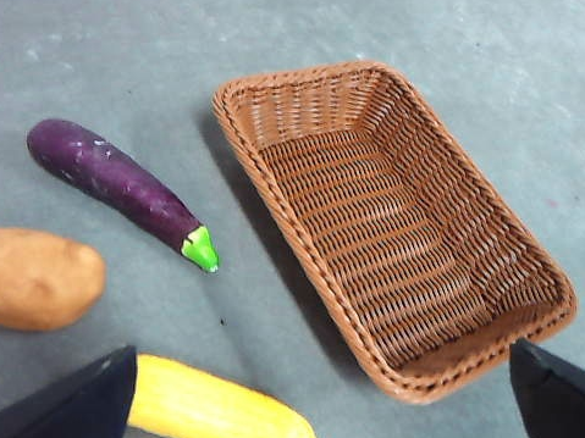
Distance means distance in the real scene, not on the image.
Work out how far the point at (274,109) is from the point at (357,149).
around 9 centimeters
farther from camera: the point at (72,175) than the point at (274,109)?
no
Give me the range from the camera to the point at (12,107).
around 48 centimeters
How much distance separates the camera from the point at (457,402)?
around 41 centimeters
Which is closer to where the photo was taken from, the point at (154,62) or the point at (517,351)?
the point at (517,351)
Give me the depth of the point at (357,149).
around 54 centimeters
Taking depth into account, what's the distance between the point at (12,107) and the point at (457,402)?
around 43 centimeters
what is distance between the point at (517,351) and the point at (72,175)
around 37 centimeters
